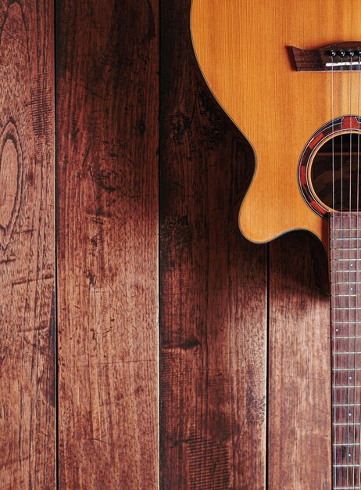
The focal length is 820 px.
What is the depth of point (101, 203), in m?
1.103
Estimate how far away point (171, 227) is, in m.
1.111
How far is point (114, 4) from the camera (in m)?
1.087
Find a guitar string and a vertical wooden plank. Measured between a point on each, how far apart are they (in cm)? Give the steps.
Guitar string: at (334, 285), depth ≈ 99.7 cm
Vertical wooden plank: at (299, 367), depth ≈ 111.8 cm
Difference in the image plane ≈ 12.1 cm
Depth difference = 111.8 - 99.7 = 12.1 cm
Straight-line distance = √(difference in the image plane² + depth difference²) = √(12.1² + 12.1²) = 17.1 cm
